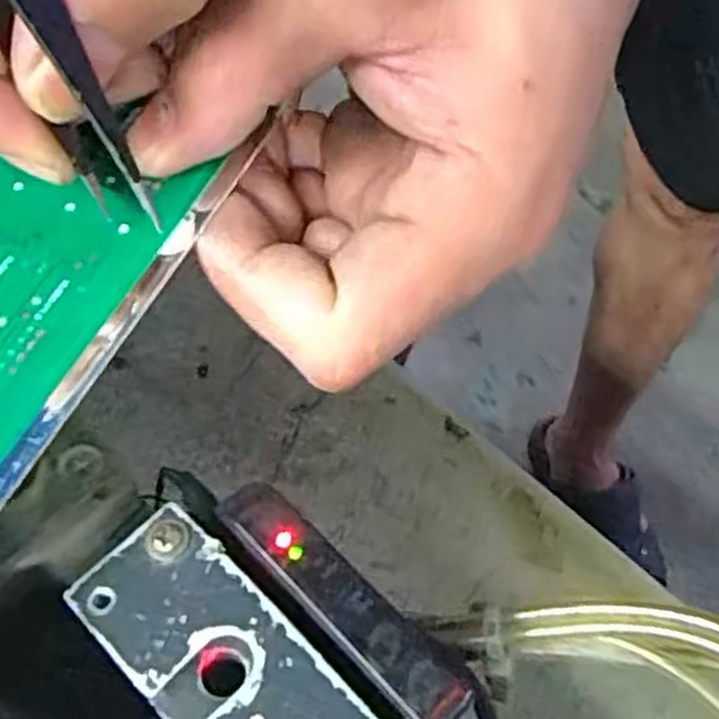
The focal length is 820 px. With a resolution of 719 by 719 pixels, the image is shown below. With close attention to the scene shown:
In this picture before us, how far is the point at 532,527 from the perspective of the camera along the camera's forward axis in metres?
0.33

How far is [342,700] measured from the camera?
139 mm

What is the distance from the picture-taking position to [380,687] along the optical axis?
0.471ft

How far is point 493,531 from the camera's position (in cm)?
32.5

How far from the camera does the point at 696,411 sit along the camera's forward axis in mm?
1168

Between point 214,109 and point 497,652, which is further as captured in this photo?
point 497,652

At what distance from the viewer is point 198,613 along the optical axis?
0.481ft

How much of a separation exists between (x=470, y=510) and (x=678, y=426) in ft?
2.99

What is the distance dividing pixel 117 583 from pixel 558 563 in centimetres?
21.2

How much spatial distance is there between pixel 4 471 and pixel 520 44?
0.11 metres

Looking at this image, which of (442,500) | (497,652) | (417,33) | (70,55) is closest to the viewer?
(70,55)

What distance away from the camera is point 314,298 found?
0.15 m

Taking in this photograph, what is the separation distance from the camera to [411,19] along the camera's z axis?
145mm

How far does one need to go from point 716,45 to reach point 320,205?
92 millimetres

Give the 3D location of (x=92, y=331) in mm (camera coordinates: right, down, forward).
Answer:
(-48, -5, 148)

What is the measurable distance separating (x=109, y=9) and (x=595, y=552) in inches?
10.45

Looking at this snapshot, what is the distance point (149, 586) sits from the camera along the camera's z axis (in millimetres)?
149

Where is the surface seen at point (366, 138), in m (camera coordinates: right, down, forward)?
(0.002, -0.051, 0.190)

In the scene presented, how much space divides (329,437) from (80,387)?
207mm

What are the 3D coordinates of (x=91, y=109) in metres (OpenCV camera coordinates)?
(-0.043, -0.040, 0.131)

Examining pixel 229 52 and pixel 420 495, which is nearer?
pixel 229 52

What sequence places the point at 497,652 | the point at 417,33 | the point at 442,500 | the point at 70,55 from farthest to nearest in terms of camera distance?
the point at 442,500
the point at 497,652
the point at 417,33
the point at 70,55

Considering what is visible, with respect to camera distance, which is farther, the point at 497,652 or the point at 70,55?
the point at 497,652
